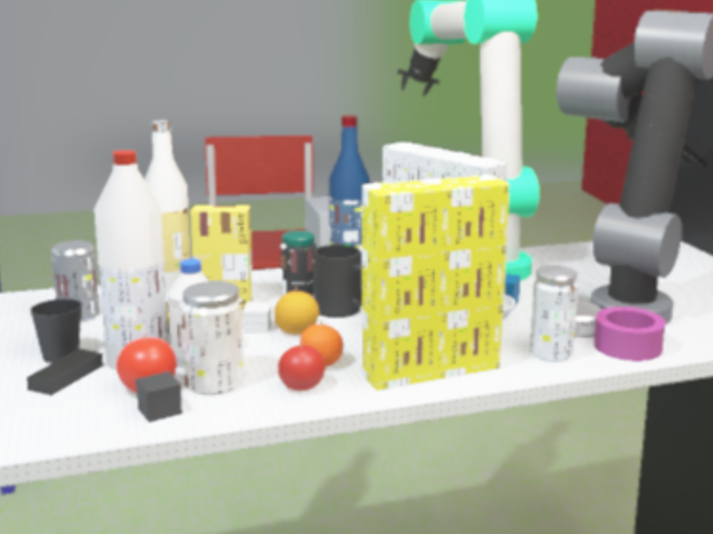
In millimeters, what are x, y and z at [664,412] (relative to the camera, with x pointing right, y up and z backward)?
(719, -342, -2056)

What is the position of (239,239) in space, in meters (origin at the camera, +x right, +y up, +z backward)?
(-0.193, 0.046, -1.498)

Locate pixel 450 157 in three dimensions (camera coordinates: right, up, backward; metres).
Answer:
(0.145, 0.168, -1.356)

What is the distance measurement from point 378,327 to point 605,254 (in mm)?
466

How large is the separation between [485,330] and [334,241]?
486mm

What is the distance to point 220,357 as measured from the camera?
1.225 metres

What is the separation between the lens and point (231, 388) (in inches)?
49.13

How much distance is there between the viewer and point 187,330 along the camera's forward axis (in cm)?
122.1

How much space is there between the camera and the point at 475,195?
1.212 m

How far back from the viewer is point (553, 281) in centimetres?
129.2

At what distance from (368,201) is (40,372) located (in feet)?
1.658

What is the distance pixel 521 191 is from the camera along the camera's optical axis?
1633mm

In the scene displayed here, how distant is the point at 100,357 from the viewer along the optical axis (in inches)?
52.17

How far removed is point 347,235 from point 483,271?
469 millimetres

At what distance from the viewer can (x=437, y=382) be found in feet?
4.188

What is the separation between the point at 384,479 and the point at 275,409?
1631 mm

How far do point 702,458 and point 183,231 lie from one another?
1.212 m

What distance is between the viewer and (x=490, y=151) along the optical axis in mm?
1634

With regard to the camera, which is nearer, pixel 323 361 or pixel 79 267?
pixel 323 361
